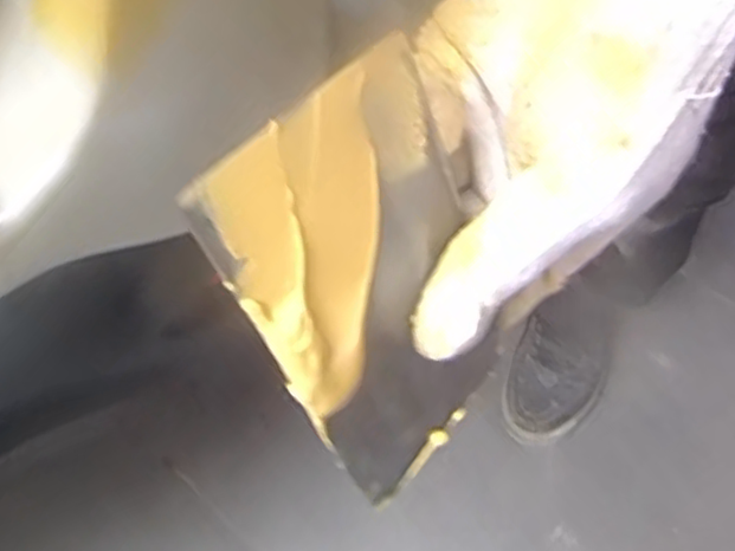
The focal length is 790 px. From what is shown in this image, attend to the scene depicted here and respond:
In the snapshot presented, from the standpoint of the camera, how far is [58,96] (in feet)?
1.171

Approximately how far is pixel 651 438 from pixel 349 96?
101.3cm

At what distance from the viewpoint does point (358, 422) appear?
241mm

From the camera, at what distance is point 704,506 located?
3.146 feet

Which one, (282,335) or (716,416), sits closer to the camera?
(282,335)

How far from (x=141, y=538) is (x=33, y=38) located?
721 mm

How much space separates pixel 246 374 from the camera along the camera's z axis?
1.028 m

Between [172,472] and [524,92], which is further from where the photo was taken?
[172,472]

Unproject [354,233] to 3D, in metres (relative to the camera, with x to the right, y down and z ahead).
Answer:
(-0.004, -0.011, 0.215)

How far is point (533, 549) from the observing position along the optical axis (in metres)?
0.908

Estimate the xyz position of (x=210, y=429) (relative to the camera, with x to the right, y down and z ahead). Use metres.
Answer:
(-0.199, 0.195, 0.999)

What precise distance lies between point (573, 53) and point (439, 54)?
5.5 cm

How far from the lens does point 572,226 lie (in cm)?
21.7

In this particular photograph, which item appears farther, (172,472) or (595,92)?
(172,472)

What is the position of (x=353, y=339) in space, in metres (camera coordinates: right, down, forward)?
(-0.004, 0.018, 0.222)

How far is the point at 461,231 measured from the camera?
239 millimetres

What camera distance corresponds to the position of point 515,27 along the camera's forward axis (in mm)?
229

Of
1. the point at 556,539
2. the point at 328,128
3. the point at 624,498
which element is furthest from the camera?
the point at 624,498

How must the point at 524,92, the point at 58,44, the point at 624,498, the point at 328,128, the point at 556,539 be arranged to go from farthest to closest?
the point at 624,498, the point at 556,539, the point at 58,44, the point at 524,92, the point at 328,128

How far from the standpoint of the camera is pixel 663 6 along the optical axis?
0.203 meters

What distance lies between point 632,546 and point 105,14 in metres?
0.879

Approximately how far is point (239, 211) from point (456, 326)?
7.7 centimetres

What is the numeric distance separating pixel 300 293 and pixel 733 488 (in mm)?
917
